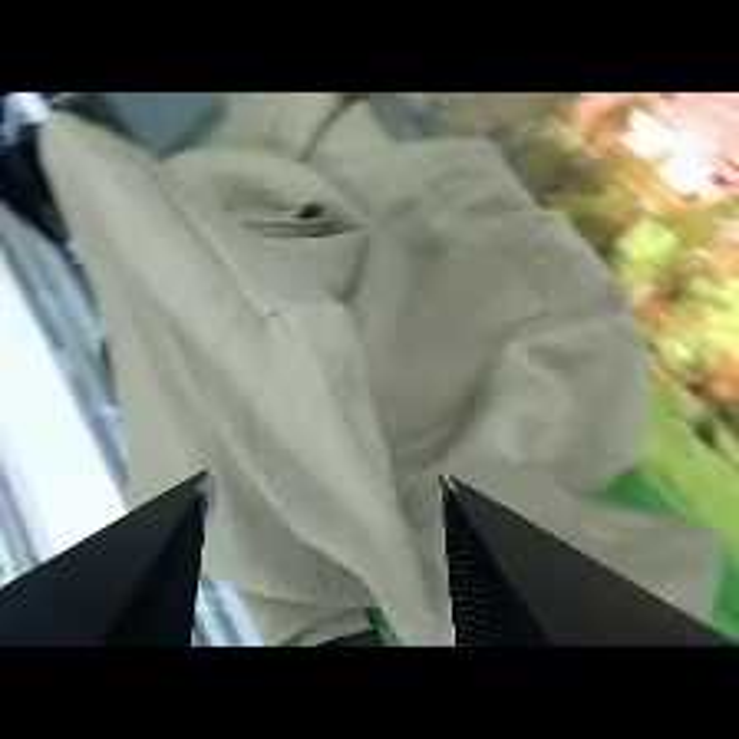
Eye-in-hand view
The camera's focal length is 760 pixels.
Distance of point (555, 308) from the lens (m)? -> roughly 0.444 meters
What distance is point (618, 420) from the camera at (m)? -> roughly 0.422 meters
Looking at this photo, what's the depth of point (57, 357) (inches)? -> roughly 23.1 inches
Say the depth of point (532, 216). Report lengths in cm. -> roughly 46.5 centimeters
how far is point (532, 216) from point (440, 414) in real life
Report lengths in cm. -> roughly 13.5 centimeters
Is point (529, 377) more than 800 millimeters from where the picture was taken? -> no
